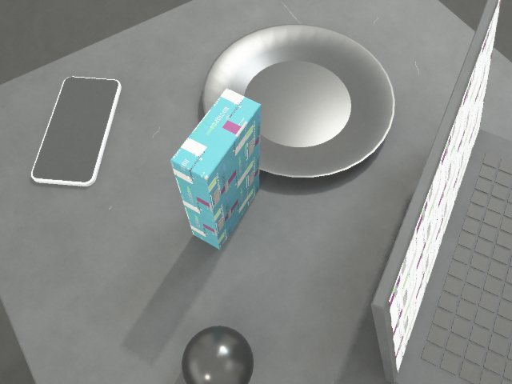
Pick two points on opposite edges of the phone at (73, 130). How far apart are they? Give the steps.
Physical size ≈ 7.9 cm
Edges: (48, 123), (106, 139)
Size in pixels = √((106 − 48)² + (139 − 123)²) = 60 px
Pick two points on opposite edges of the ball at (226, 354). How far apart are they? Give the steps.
Physical size ≈ 6.2 cm
Edges: (183, 354), (252, 354)
Size in pixels = 252 − 183 = 69 px
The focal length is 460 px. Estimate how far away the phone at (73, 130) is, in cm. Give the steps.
Distance = focal length × physical size ÷ size in pixels = 460 × 7.9 ÷ 60 = 60.6 cm
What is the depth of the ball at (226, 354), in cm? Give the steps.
Distance = focal length × physical size ÷ size in pixels = 460 × 6.2 ÷ 69 = 41.3 cm
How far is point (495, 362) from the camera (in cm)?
45.2
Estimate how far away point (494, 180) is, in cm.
54.4
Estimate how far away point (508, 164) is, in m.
0.55
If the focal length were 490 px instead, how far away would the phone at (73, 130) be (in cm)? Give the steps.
Distance = focal length × physical size ÷ size in pixels = 490 × 7.9 ÷ 60 = 64.5 cm
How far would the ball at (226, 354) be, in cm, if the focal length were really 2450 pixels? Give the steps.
Distance = focal length × physical size ÷ size in pixels = 2450 × 6.2 ÷ 69 = 220.1 cm
